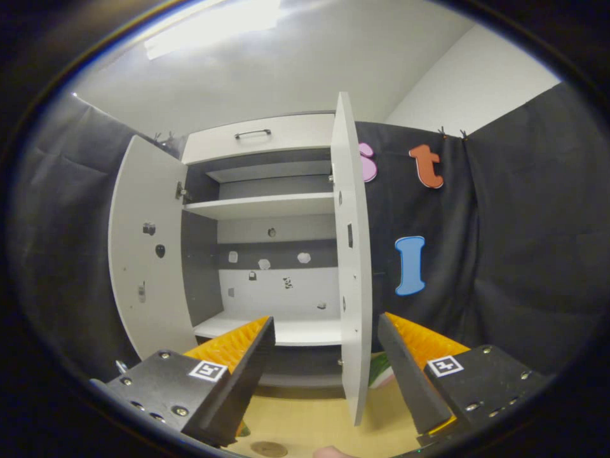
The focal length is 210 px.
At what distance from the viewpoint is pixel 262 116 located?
575mm

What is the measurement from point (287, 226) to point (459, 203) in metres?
0.873

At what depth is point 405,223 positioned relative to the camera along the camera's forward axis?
33.32 inches

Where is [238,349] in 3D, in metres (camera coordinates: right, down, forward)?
(-0.041, 0.080, 0.097)

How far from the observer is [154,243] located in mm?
405

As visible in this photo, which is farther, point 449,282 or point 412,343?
point 449,282

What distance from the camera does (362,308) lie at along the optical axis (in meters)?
0.233

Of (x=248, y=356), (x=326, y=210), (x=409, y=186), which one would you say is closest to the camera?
(x=248, y=356)

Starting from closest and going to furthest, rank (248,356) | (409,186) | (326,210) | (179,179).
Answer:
1. (248,356)
2. (179,179)
3. (326,210)
4. (409,186)

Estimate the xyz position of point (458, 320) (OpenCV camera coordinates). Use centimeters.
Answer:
(84.4, 57.9, 78.5)

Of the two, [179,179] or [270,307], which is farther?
[270,307]

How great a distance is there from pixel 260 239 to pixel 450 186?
0.980 m

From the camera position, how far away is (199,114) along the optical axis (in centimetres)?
176.7

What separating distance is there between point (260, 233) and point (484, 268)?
1.123m

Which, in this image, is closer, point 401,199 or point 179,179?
point 179,179

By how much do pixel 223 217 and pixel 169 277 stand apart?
1.130ft

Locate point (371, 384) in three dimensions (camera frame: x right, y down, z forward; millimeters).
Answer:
(237, 678, 531)

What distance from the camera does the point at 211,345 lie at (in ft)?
0.313

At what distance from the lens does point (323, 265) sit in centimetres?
75.4

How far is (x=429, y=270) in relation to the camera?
0.826m

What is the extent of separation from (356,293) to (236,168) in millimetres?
607

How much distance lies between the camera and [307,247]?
76.3cm

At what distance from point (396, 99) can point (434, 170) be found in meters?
1.641
